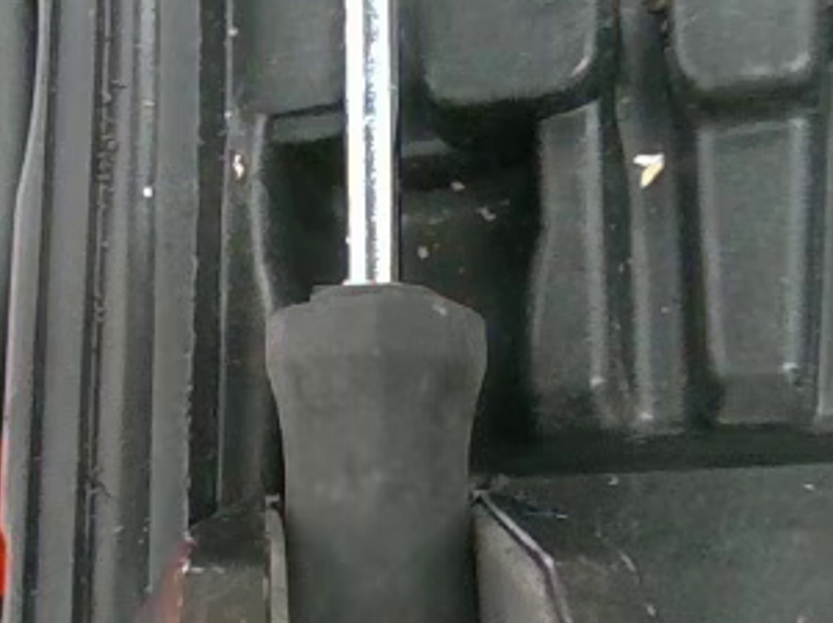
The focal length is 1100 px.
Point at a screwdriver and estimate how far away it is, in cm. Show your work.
Location: (377, 364)
Opposite edges: (284, 444), (469, 443)
Size in the image = √((469 − 284)² + (444 − 443)²) = 185 px
Real size ≈ 1.5 cm
Depth = focal length × real size / size in the image = 1100 × 1.5 / 185 = 8.9 cm
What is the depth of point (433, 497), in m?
0.086
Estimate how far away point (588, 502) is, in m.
0.109
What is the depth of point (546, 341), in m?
0.099
